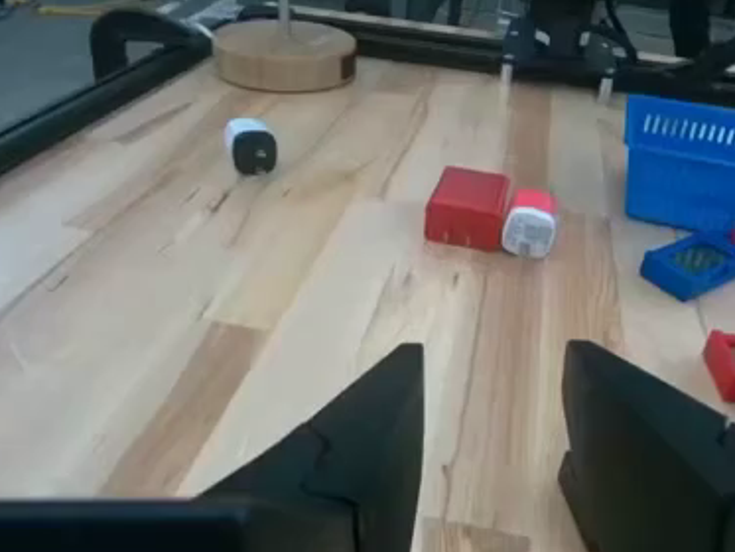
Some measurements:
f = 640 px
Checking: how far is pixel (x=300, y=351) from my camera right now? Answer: 12.5 inches
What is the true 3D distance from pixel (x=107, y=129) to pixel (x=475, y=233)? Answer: 12.3 inches
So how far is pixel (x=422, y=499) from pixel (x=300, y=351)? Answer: 3.9 inches
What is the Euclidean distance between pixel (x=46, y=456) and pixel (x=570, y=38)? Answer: 24.0 inches
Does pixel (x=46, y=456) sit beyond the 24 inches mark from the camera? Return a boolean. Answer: false
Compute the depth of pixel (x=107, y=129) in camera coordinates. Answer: 20.6 inches
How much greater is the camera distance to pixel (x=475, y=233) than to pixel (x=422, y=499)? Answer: 5.6 inches
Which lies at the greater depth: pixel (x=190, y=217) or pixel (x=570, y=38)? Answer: pixel (x=570, y=38)
